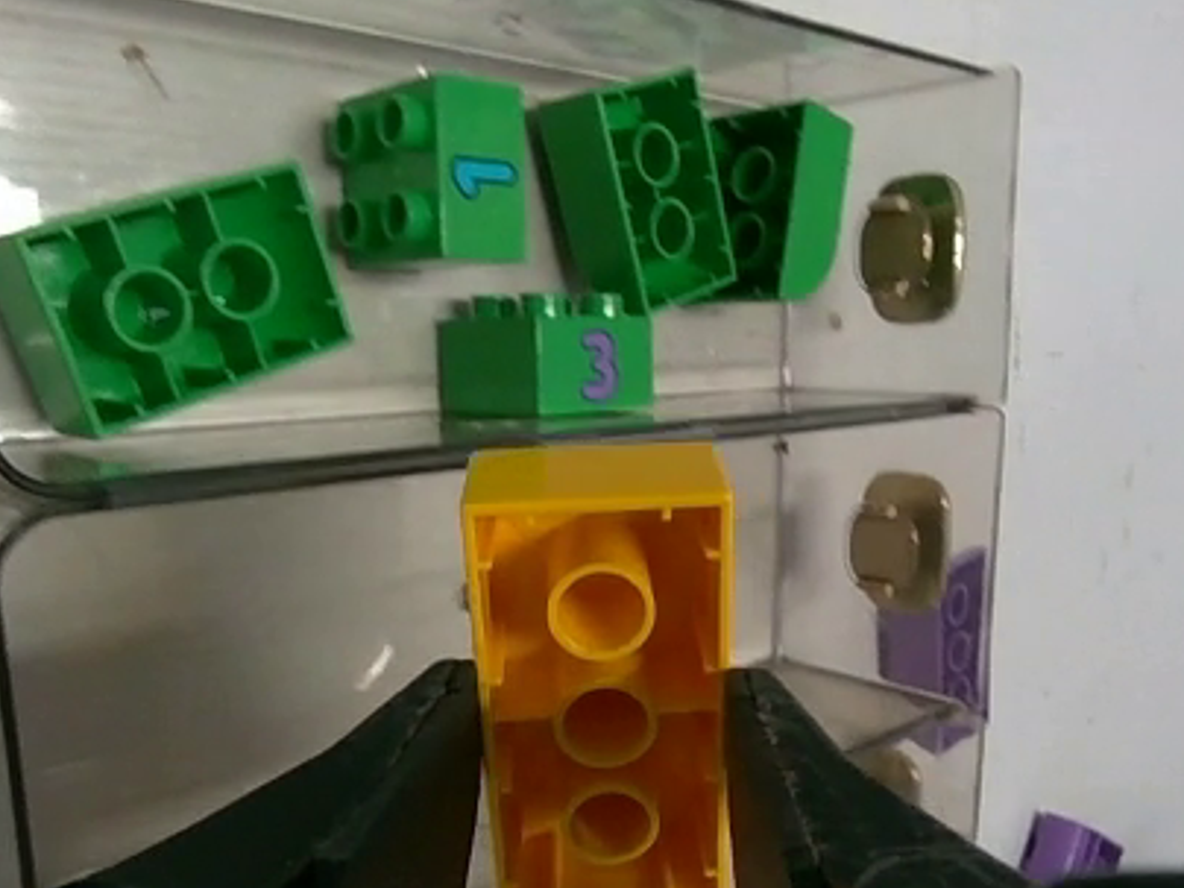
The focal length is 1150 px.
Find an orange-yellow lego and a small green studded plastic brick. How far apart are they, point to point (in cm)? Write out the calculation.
Orange-yellow lego: pixel (596, 549), depth ~ 13.3 cm
Small green studded plastic brick: pixel (543, 353), depth ~ 22.2 cm
Offset across the image ~ 4.1 cm
Depth offset = 22.2 - 13.3 = 8.9 cm
Straight-line distance = sqrt(offset across the image**2 + depth offset**2) = sqrt(4.1**2 + 8.9**2) = 9.8 cm
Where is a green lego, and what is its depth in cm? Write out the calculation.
Position in the image: (148, 303)
Edges: (12, 347), (327, 255)
Span in the image = sqrt((327 - 12)**2 + (347 - 255)**2) = 328 px
True span ~ 5.2 cm
Distance = focal length * true span / span in the image = 1150 * 5.2 / 328 = 18.2 cm
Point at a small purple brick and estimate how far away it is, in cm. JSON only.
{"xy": [930, 646], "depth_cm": 30.4}
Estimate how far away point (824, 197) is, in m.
0.276
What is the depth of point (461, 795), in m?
0.133
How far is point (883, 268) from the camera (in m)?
0.297
